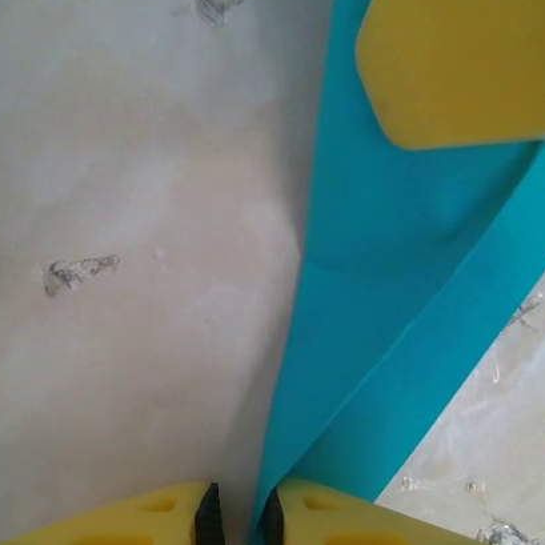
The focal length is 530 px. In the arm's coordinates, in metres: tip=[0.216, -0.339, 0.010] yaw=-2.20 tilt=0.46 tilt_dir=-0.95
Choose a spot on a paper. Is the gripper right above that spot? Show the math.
Paper: at (428, 244)
Going straight down, the gripper lands at: (239, 500)
Error right in the picture: about 0.028 m
Error up in the picture: about 0.045 m
Picture right, in the arm's axes = (cos(yaw), sin(yaw)) = (cos(-2.20), sin(-2.20)) = (-0.589, -0.808)
Picture up, in the arm's axes = (-sin(yaw), cos(yaw)) = (0.808, -0.589)
Move = error right * picture right + error up * picture up = 0.028 * (-0.589, -0.808) + 0.045 * (0.808, -0.589) = (0.020, -0.049) m
New position = tip + move = (0.216, -0.339) + (0.020, -0.049) = (0.236, -0.388) m
Distance to move = sqrt(0.020^2 + (-0.049)^2) = 0.053 m
Lined up (within 0.02 m)? 0.053 >= 0.02, so no
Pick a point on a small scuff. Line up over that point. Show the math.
Small scuff: at (64, 275)
Going straight down, the gripper lands at: (239, 500)
Error right in the picture: about -0.030 m
Error up in the picture: about 0.040 m
Picture right, in the arm's axes = (cos(yaw), sin(yaw)) = (cos(-2.20), sin(-2.20)) = (-0.589, -0.808)
Picture up, in the arm's axes = (-sin(yaw), cos(yaw)) = (0.808, -0.589)
Move = error right * picture right + error up * picture up = -0.030 * (-0.589, -0.808) + 0.040 * (0.808, -0.589) = (0.050, 0.001) m
New position = tip + move = (0.216, -0.339) + (0.050, 0.001) = (0.266, -0.338) m
Distance to move = sqrt(0.050^2 + 0.001^2) = 0.050 m
Lined up already (within 0.02 m)? 0.050 >= 0.02, so no
